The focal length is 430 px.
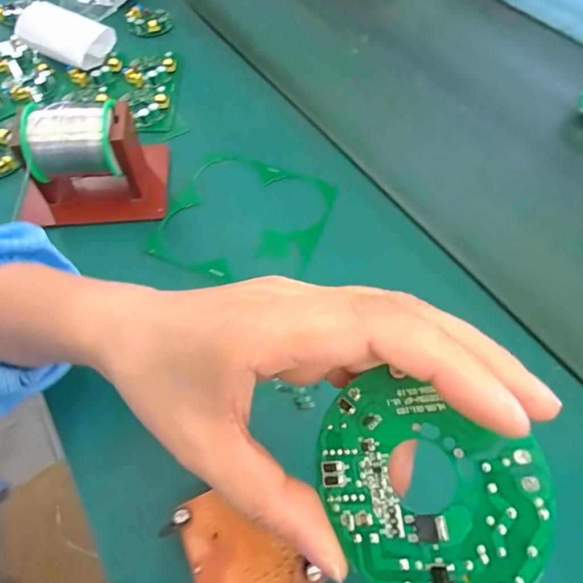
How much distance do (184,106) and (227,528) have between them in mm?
423

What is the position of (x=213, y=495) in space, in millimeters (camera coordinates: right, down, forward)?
(-52, 129, 292)

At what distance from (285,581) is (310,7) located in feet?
2.244

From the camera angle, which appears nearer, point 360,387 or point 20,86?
point 360,387

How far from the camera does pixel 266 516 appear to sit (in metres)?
0.139

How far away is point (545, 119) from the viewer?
508mm

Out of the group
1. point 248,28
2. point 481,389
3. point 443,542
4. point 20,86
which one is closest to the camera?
point 481,389

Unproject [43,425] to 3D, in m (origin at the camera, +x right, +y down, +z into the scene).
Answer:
(-0.594, 0.313, 1.026)

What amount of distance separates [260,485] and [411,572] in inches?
1.87

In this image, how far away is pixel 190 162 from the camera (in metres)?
0.447

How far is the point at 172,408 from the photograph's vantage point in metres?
0.142

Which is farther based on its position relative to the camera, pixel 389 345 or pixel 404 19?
pixel 404 19

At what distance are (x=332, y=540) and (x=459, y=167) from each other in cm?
42.0

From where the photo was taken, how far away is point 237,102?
483 millimetres

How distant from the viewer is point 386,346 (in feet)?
0.377

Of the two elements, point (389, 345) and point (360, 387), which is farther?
point (360, 387)

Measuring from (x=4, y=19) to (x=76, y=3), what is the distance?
3.95 inches

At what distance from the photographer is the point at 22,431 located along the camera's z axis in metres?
1.004

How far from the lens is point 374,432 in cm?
14.8

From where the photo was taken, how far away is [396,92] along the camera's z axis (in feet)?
1.704

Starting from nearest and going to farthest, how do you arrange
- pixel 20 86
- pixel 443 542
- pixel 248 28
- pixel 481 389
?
pixel 481 389
pixel 443 542
pixel 20 86
pixel 248 28

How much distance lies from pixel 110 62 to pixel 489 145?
18.03 inches

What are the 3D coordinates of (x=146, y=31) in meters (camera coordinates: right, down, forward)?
(-0.197, -0.353, 0.528)
